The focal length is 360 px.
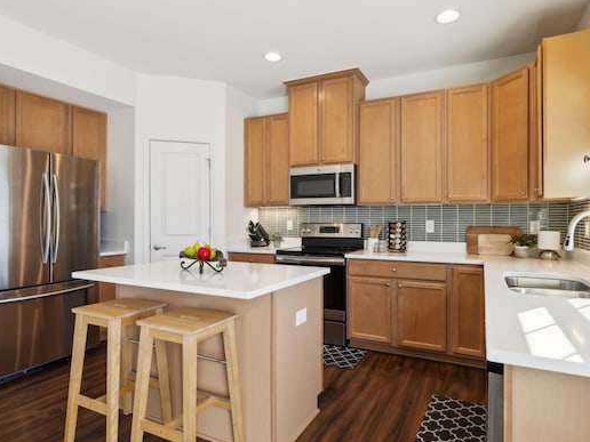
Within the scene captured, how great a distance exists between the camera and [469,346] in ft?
9.25

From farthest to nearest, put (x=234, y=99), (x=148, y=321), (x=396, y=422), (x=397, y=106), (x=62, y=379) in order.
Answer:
(x=234, y=99) → (x=397, y=106) → (x=62, y=379) → (x=396, y=422) → (x=148, y=321)

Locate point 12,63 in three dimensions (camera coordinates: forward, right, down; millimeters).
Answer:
(2753, -2085, -1166)

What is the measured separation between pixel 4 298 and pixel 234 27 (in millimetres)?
2591

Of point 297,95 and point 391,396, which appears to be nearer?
point 391,396

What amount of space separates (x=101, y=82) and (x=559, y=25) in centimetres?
379

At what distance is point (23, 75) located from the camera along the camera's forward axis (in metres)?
2.91

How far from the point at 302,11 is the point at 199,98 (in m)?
1.70

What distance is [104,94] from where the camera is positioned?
134 inches

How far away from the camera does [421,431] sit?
2.00 m

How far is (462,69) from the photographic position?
3403 millimetres

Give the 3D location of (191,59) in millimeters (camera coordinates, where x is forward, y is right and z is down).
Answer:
(3377, -948, -1485)

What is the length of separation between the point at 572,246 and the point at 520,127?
1445 millimetres

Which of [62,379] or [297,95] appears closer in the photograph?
[62,379]

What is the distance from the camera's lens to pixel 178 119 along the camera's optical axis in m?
3.82

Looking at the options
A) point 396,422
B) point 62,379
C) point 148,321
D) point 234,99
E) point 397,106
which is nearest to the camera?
point 148,321

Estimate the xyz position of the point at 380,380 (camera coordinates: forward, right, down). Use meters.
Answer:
(2.64, 0.63, 1.17)

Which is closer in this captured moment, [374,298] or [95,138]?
[374,298]

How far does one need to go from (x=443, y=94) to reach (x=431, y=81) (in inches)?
14.9

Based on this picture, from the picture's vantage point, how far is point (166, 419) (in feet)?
6.62

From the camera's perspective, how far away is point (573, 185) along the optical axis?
7.25 feet

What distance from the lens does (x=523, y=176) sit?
2.78 metres

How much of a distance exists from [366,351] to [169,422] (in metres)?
1.91
